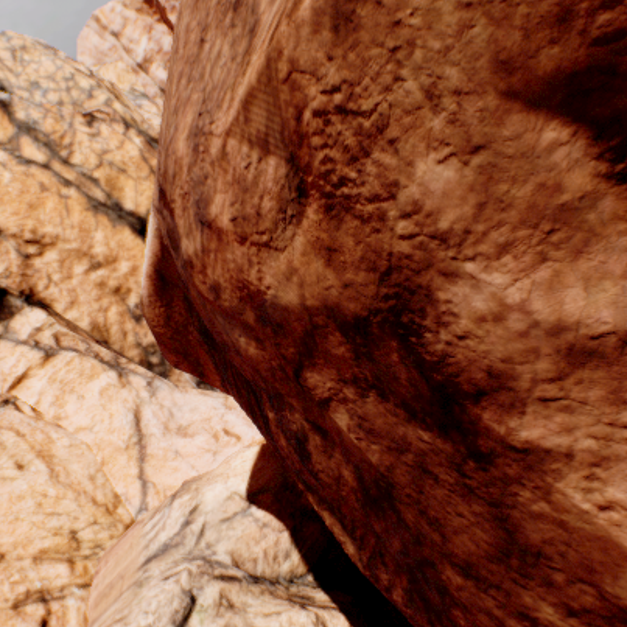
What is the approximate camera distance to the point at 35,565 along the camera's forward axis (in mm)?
13253

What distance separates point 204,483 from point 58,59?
986 inches

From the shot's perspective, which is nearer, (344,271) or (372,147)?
(372,147)

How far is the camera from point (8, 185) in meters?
21.2

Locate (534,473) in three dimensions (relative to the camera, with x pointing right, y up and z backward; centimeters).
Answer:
(93, -68, -206)

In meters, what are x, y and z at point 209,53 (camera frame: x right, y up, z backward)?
(-0.68, 1.66, -3.41)

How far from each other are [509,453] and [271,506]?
1150 centimetres

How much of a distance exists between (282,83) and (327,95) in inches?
10.6

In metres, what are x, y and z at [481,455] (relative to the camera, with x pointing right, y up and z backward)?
(0.79, -0.67, -2.29)

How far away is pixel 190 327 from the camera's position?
593cm

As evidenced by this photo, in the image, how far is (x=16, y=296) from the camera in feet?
64.8

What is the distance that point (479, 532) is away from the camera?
2.53 metres

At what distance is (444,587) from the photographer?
3.19 m

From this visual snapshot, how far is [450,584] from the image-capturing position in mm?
3085

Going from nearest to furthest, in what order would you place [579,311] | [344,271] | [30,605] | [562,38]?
[562,38]
[579,311]
[344,271]
[30,605]

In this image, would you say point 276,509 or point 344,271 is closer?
point 344,271

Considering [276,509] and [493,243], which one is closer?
[493,243]

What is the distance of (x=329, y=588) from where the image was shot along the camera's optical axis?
43.4 ft

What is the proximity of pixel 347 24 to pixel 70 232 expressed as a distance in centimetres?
2335

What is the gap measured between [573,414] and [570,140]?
0.97 metres

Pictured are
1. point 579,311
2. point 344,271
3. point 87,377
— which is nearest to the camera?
point 579,311

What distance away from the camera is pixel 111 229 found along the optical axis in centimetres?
2385

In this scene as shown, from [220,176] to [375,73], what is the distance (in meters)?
1.31
